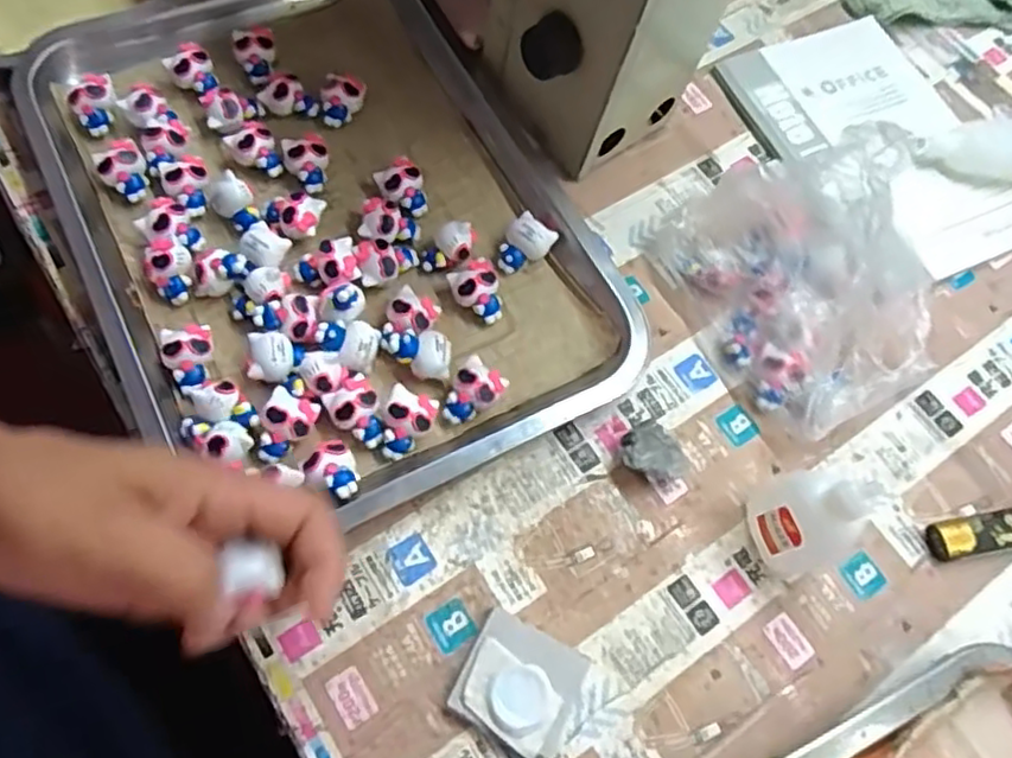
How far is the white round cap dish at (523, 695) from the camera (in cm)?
33.5
